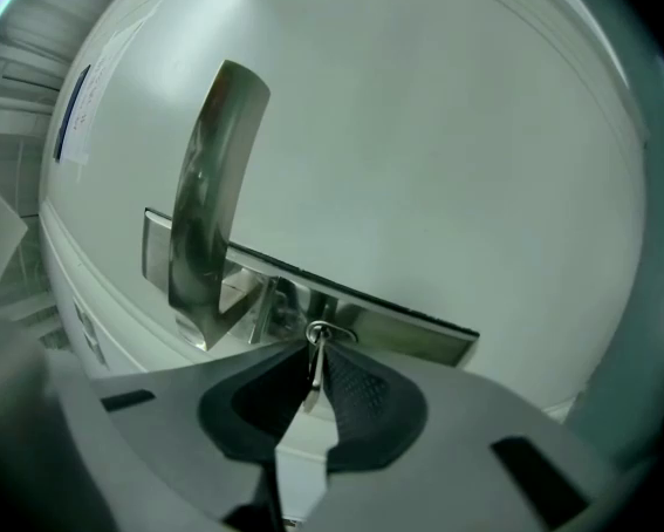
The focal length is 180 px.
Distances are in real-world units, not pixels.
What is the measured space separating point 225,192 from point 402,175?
0.103 meters

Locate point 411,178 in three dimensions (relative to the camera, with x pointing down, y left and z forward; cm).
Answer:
(-5.6, -5.3, 10.3)

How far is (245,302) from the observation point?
0.353 ft

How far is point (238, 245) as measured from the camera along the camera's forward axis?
0.388ft

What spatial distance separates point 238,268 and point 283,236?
0.039 meters

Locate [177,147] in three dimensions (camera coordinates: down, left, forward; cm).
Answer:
(-10.1, 13.0, 9.9)

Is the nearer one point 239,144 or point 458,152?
point 239,144

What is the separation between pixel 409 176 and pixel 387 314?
0.305 ft

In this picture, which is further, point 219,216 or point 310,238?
point 310,238

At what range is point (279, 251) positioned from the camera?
0.118 meters

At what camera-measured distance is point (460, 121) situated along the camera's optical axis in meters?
0.089

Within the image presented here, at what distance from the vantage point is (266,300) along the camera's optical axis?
0.374ft

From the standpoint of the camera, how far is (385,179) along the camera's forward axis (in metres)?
0.104

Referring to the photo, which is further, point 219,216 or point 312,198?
point 312,198

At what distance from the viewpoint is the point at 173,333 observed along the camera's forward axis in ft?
0.492

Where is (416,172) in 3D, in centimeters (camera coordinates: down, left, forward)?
(-6.0, -5.6, 10.2)

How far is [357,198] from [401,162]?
0.124 feet

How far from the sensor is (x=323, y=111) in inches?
3.68

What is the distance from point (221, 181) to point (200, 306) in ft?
0.180

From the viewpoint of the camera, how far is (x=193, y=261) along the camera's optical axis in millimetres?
59

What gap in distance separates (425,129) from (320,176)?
0.080 m
